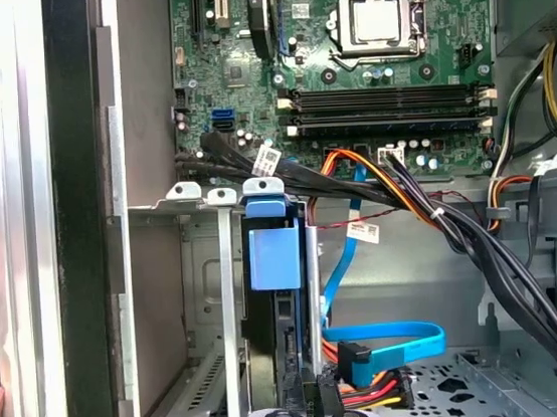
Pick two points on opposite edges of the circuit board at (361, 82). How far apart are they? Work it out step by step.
True size ≈ 24.0 cm
Endpoints: (174, 82), (490, 82)
Apparent size = 490 - 174 = 316 px
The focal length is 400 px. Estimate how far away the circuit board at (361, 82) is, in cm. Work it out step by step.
Depth = focal length * true size / apparent size = 400 * 24.0 / 316 = 30.4 cm
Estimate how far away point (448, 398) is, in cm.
26.0
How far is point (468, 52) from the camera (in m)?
0.29
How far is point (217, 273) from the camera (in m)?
0.33
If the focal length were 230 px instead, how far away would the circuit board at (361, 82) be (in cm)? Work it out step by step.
Depth = focal length * true size / apparent size = 230 * 24.0 / 316 = 17.5 cm
